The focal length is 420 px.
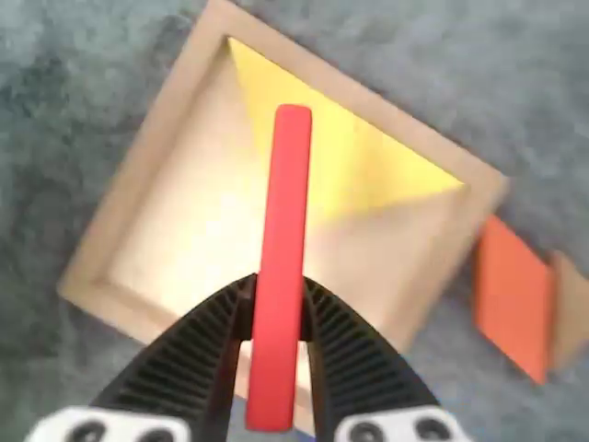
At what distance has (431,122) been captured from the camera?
0.157 m

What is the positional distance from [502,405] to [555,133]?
4.49 inches

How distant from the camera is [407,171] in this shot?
15.1 centimetres

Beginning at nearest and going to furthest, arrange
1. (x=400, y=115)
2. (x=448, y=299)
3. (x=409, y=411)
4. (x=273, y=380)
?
(x=409, y=411) → (x=273, y=380) → (x=400, y=115) → (x=448, y=299)

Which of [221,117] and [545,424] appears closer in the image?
[221,117]

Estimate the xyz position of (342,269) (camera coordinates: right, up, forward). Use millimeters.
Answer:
(21, -21, 165)

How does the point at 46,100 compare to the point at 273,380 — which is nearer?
the point at 273,380

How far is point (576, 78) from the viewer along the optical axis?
0.153m

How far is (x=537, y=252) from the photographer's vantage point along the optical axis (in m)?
0.166

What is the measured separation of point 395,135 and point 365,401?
0.096 metres

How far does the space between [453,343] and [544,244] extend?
5.4 cm

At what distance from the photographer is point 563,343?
0.169m

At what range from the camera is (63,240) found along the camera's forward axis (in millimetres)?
169

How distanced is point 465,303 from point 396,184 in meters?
0.060

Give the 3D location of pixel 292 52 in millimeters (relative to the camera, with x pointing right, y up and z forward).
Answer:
(1, 57, 145)

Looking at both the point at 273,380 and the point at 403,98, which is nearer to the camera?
the point at 273,380

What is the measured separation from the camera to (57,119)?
16.0 centimetres

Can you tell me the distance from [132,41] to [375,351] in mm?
136

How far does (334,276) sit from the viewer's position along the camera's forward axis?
0.166 m

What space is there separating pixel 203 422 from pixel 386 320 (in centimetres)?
10.8

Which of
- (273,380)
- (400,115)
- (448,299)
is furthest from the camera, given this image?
(448,299)

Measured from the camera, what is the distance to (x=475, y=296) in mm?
170

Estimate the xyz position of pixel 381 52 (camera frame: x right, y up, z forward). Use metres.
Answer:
(0.033, 0.059, 0.153)
